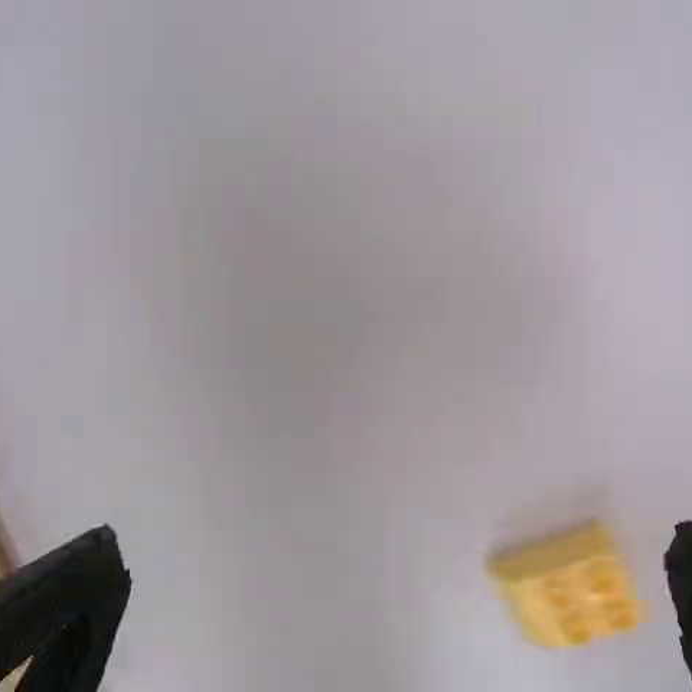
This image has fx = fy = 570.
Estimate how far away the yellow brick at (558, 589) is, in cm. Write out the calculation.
Actual size ≈ 4.6 cm
Endpoints: (508, 606), (626, 568)
Size in pixels = √((626 − 508)² + (606 − 568)²) = 124 px
Distance = focal length × actual size / size in pixels = 570 × 4.6 / 124 = 21.1 cm
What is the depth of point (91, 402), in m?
0.23
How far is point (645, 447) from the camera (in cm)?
20.1
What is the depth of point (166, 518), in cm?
23.6
